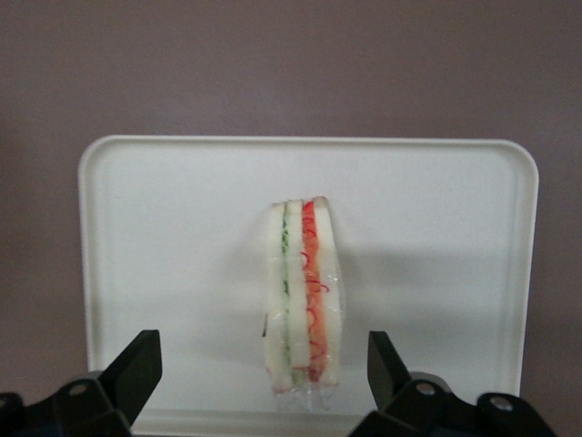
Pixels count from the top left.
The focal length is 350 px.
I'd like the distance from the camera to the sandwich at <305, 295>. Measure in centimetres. 24 centimetres.
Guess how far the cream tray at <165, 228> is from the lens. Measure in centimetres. 30 centimetres.
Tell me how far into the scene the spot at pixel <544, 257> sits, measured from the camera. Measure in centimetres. 30 centimetres.
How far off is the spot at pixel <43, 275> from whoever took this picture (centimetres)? 31 centimetres.
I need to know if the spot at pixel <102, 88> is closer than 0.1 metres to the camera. No.
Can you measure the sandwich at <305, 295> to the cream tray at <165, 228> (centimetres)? 14 centimetres.
